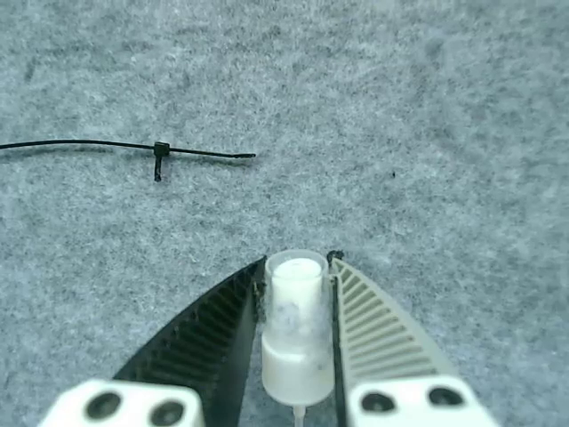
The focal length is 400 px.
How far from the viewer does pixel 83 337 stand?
16.3 centimetres

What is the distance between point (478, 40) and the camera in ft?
0.414

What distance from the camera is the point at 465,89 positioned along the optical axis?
0.128 m

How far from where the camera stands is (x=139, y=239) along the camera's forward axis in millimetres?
154

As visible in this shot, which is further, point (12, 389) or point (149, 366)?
point (12, 389)

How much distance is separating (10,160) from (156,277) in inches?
2.99

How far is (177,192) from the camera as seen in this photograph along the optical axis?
149 millimetres

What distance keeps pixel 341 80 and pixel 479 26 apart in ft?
0.147

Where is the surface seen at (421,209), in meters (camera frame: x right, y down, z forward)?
(0.046, -0.001, 0.134)

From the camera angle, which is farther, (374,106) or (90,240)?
(90,240)

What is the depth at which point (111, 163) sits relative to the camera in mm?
152

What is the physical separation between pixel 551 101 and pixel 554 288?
0.059 meters

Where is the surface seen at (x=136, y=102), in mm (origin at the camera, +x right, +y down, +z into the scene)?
(-54, -41, 148)

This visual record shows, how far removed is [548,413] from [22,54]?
231mm

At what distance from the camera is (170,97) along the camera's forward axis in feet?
0.478

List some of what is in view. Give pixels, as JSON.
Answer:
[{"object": "thin black cable tie", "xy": [161, 149]}]

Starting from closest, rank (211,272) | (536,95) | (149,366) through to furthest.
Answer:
1. (149,366)
2. (536,95)
3. (211,272)

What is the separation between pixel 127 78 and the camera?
0.148 metres
